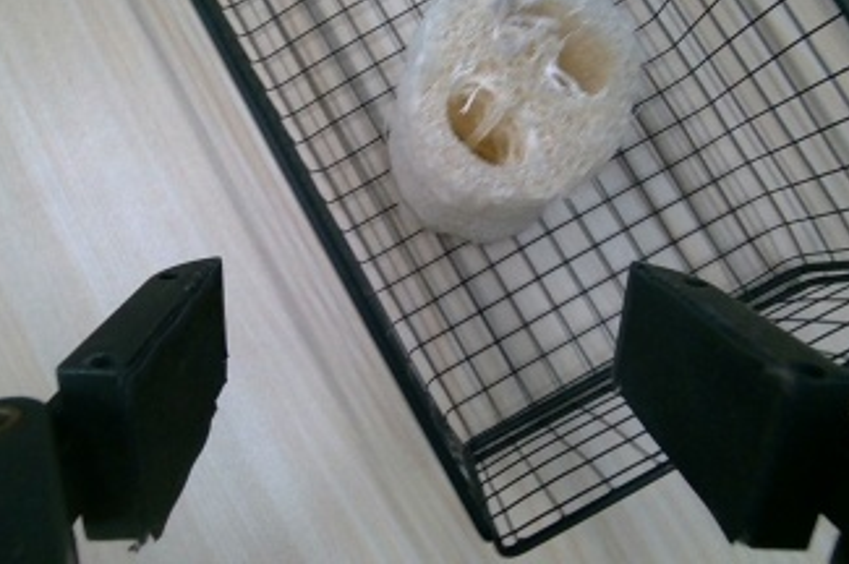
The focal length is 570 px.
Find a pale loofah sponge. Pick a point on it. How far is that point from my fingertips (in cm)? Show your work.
Where the fingertips would meet: pixel (409, 283), depth: about 11.2 cm
Pale loofah sponge: pixel (518, 90), depth: about 14.2 cm
Ahead = object depth - fingertip depth = 14.2 - 11.2 = 3.0 cm
Right of the fingertips: about 3.0 cm
Down from the fingertips: about -4.7 cm
Distance = sqrt(ahead^2 + right^2 + down^2) = sqrt(3.0^2 + 3.0^2 + (-4.7)^2) = 6.3 cm
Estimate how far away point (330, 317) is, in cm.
22.2
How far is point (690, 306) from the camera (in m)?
0.08
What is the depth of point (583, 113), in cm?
14.3
